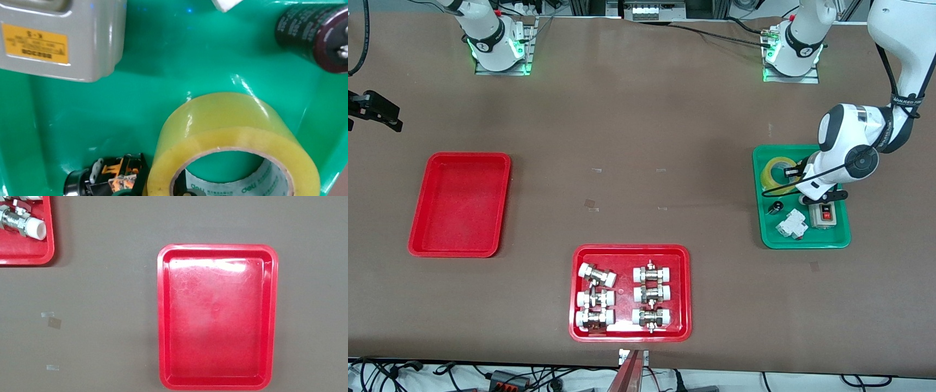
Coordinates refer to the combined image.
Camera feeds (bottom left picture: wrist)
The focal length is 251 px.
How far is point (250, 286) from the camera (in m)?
0.578
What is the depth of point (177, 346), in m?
0.604
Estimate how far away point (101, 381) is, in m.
0.619
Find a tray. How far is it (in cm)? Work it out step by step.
Location: (218, 325)
Endpoints: (217, 245), (217, 390)
Span in pixels = 390 − 245 = 145 px
Physical span ≈ 33.0 cm
Depth = focal length × physical span ÷ span in pixels = 251 × 33.0 ÷ 145 = 57.1 cm
